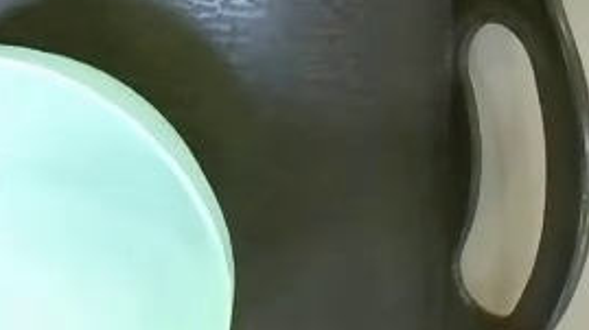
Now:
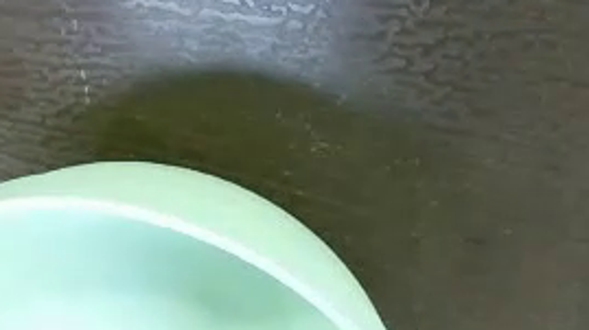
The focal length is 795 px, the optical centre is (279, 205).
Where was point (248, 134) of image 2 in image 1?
[94, 36]
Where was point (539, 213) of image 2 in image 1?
[329, 74]
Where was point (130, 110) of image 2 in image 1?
[5, 29]
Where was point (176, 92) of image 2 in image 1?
[37, 11]
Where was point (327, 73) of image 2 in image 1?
out of view
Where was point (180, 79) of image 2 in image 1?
[40, 0]
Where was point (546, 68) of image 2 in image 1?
out of view
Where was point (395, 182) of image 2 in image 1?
[209, 61]
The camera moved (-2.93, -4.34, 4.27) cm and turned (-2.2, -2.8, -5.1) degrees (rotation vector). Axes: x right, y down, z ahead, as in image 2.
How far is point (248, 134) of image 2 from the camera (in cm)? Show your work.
In image 1: (94, 36)
Lens distortion: too large to triangulate
Depth ≈ 16.8 cm
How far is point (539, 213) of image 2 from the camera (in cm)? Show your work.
In image 1: (329, 74)
Lens distortion: too large to triangulate
Depth ≈ 16.7 cm
